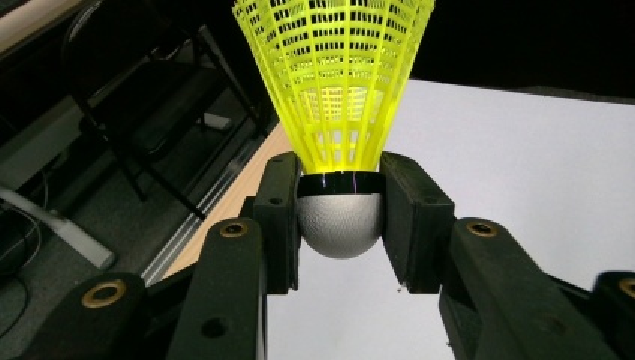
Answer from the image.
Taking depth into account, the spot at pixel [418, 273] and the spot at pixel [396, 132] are 372 millimetres apart.
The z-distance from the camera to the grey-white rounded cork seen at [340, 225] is 81 millimetres.
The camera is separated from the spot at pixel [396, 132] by 427 millimetres.
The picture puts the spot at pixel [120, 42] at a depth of 791 millimetres.
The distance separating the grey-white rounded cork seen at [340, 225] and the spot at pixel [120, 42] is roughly 930 millimetres.
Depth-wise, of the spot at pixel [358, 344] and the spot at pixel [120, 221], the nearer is the spot at pixel [358, 344].
